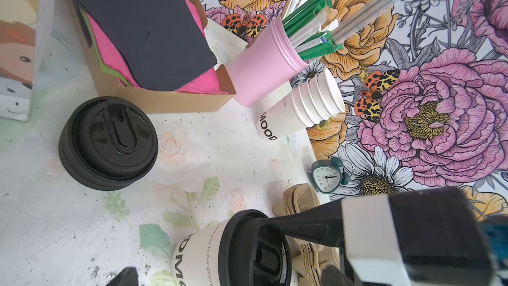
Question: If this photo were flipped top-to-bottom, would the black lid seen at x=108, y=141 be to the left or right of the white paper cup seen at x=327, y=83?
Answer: left

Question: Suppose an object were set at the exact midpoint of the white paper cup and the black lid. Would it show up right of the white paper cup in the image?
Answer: no

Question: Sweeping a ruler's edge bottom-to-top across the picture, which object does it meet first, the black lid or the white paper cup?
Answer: the black lid

